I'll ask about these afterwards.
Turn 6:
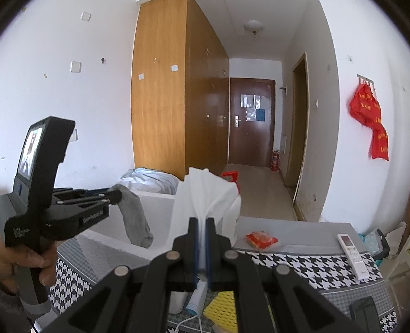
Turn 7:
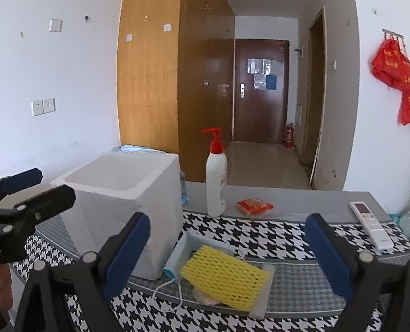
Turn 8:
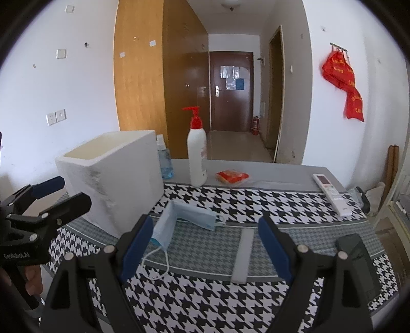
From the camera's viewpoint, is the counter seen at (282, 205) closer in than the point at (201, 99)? yes
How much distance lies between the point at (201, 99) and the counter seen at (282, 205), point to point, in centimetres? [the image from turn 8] 275.2 cm
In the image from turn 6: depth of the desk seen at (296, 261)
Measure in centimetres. 32.5 cm
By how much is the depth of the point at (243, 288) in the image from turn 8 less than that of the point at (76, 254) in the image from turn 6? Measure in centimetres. 13.0 cm
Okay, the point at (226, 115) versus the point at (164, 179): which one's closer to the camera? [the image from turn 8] the point at (164, 179)
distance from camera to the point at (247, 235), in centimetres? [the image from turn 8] 25.5 cm
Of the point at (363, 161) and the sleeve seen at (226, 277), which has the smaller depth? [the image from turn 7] the sleeve seen at (226, 277)
